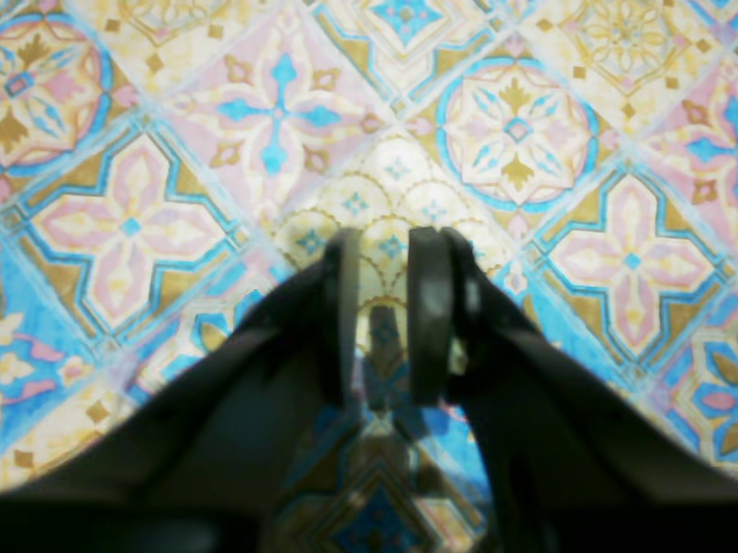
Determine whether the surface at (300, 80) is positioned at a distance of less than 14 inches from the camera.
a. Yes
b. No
a
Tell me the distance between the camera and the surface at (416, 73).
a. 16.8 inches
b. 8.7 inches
b
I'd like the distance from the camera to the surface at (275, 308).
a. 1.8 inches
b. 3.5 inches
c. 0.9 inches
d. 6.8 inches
b
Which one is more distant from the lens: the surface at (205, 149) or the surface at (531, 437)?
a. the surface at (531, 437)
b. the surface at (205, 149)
b
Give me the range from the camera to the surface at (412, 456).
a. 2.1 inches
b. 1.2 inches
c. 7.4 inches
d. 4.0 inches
c
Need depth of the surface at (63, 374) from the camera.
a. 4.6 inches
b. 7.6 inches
b
